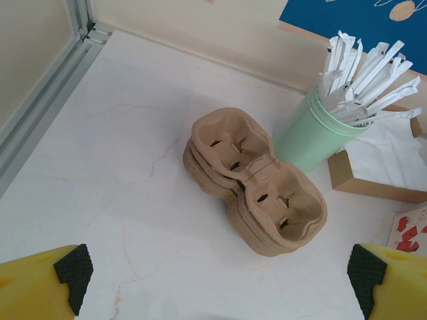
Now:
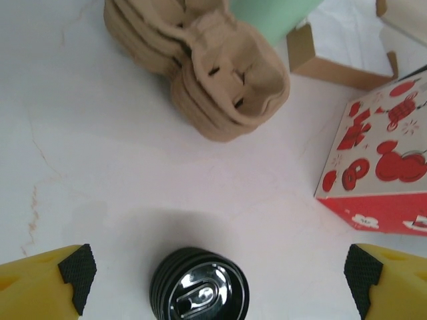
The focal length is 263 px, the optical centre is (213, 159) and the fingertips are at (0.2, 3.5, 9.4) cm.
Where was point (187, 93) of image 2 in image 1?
[241, 216]
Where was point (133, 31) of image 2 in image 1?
[203, 171]
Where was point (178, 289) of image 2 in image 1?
out of view
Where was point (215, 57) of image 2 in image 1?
[263, 189]
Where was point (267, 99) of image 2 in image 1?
[307, 224]
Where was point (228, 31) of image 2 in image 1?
[274, 169]
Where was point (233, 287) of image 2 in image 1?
out of view
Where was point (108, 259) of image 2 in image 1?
out of view
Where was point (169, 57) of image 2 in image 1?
[228, 189]
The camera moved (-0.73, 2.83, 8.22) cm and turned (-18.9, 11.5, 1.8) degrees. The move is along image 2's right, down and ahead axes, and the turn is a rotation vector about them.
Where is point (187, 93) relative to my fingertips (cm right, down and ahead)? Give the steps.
Match in image 1: (241, 216)
Lens distortion: small
Without the rotation = (241, 216) rotated by (18.9, -11.5, -1.8) degrees = (188, 128)
Parallax in y = 128 − 93 = 35 px
Pixels from centre = 128 − 159 = -31 px
Depth = (focal length × move down − pixels from centre × move ahead) / parallax = (263 × 2.83 − (-31) × 8.22) / 35 = (744.29 − (-254.82)) / 35 = 999.11 / 35 = 28.5 cm
Right of the camera = (x − centre x) × depth / focal length = (187 − 213) × 28.5 / 263 = -2.8 cm
Down from the camera = (y − centre y) × depth / focal length = (93 − 159) × 28.5 / 263 = -7.2 cm
Offset = (right, down, depth) − fingertips = (-2.8, -7.2, 28.5) − (0.2, 3.5, 9.4) = (-3.0, -10.7, 19.1) cm
Would the fingertips close on that exact spot? no
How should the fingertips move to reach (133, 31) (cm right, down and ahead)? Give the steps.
Match in image 1: (203, 171)
Lens distortion: small
Without the rotation = (203, 171) rotated by (18.9, -11.5, -1.8) degrees = (146, 82)
Parallax in y = 82 − 31 = 51 px
Pixels from centre = 82 − 159 = -77 px
Depth = (focal length × move down − pixels from centre × move ahead) / parallax = (263 × 2.83 − (-77) × 8.22) / 51 = (744.29 − (-632.94)) / 51 = 1377.23 / 51 = 27.0 cm
Right of the camera ≈ -8.3 cm
Down from the camera ≈ -13.4 cm
Offset = (right, down, depth) − fingertips = (-8.3, -13.4, 27.0) − (0.2, 3.5, 9.4) = (-8.5, -16.9, 17.6) cm
Would the fingertips close on that exact spot? no
